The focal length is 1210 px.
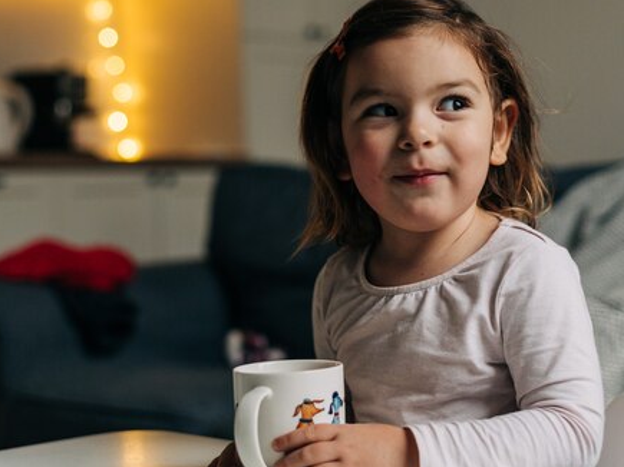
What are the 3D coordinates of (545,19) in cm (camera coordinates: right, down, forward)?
(70, -64, 364)

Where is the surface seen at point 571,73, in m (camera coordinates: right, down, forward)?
(0.76, -0.47, 3.54)

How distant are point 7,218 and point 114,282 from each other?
3.94ft

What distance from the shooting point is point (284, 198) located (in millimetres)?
3072

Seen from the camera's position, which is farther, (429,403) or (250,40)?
(250,40)

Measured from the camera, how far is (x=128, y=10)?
509cm

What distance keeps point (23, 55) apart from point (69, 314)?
7.18 feet

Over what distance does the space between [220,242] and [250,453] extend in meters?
2.30

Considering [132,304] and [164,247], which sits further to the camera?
[164,247]

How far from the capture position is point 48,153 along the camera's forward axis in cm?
421

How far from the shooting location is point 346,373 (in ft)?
3.52

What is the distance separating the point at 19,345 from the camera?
2641 mm

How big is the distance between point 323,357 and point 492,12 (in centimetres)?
279

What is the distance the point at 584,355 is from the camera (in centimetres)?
94

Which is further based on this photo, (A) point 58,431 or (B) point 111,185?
(B) point 111,185

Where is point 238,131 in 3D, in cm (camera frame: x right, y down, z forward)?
(-29, -40, 473)

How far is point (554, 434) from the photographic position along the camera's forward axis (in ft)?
2.92

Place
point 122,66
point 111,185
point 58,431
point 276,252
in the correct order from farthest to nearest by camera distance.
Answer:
point 122,66
point 111,185
point 276,252
point 58,431

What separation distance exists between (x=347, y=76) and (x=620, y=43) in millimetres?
2547

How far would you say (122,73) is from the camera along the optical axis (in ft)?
16.6

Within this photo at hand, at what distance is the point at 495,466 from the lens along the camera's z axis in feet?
2.83

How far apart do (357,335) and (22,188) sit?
314 cm

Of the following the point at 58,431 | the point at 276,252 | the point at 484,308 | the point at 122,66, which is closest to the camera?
the point at 484,308
